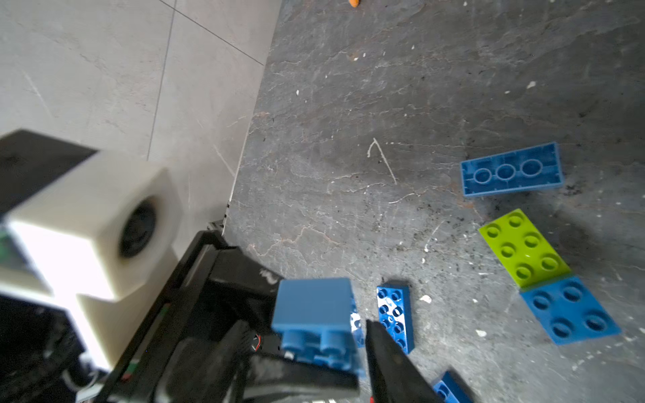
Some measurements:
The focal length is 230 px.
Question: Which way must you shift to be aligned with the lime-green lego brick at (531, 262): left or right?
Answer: right

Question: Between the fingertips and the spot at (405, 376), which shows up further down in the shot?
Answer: the spot at (405, 376)

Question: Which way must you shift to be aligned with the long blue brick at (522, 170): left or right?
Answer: right

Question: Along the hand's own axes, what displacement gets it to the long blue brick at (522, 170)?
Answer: 17.7 centimetres right; 2.6 centimetres up; 12.0 centimetres forward

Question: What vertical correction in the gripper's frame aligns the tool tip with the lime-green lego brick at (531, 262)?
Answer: 2.6 centimetres down

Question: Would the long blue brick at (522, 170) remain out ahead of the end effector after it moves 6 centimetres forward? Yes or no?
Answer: yes

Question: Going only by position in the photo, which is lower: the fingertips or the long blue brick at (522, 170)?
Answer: the fingertips

